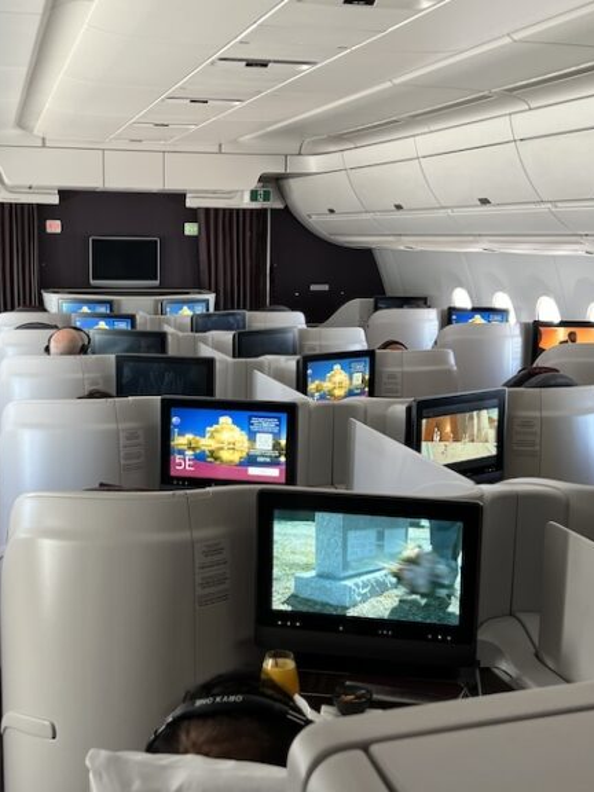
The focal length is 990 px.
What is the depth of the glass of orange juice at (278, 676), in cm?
272.5
